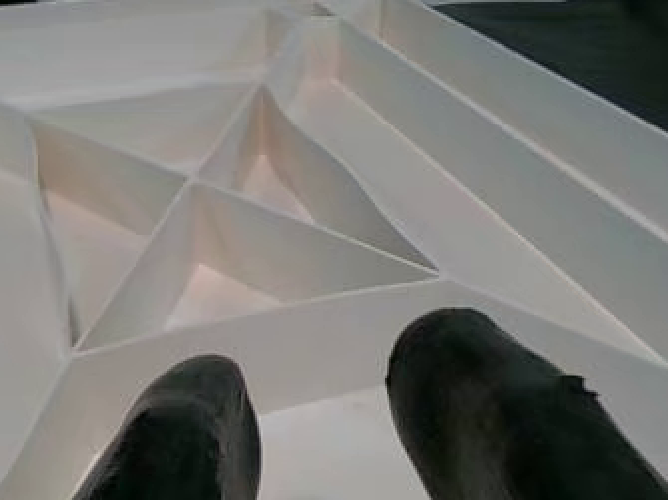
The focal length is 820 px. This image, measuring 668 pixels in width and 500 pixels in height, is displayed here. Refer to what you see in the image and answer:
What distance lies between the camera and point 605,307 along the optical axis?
0.25 meters

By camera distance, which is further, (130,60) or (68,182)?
(130,60)

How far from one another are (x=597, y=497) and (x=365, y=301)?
136 mm

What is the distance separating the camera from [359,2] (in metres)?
0.43

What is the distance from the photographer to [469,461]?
0.08 m

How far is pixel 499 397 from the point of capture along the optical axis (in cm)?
7.9

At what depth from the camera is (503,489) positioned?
7.2 cm

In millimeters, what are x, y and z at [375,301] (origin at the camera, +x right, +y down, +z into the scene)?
(10, 13, 202)

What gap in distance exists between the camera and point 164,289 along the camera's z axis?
233mm

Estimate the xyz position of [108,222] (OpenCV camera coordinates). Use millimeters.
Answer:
(-76, -9, 272)

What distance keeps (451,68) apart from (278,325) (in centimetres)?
22.3

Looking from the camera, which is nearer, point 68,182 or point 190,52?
point 68,182

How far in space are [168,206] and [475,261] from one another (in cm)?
10.2

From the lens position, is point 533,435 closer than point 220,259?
Yes

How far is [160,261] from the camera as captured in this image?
23.0 cm

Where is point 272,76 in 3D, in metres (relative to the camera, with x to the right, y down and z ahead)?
(-0.027, -0.076, 0.359)

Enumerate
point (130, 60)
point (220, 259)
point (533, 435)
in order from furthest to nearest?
point (130, 60) → point (220, 259) → point (533, 435)

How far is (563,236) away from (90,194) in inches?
6.24

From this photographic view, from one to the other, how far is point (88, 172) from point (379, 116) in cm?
15.0

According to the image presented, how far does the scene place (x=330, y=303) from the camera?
7.76 inches

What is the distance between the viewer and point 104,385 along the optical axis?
0.18m

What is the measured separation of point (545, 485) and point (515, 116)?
284 mm

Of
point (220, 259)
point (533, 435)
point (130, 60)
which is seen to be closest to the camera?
point (533, 435)
